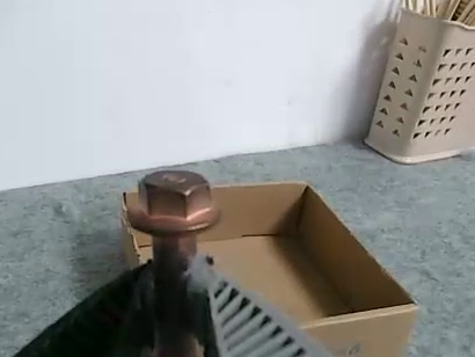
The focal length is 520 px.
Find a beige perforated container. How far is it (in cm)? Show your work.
Pixel: (447, 72)
Edge pixels: (427, 160), (464, 26)
Apparent size = √((464 - 427)² + (160 - 26)²) = 139 px
Actual size ≈ 15.5 cm
Depth = focal length · actual size / apparent size = 520 · 15.5 / 139 = 58.0 cm
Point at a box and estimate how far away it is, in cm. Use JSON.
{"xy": [277, 242], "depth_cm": 44.0}
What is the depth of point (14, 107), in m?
0.438
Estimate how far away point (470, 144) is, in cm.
65.6
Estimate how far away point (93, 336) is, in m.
0.103
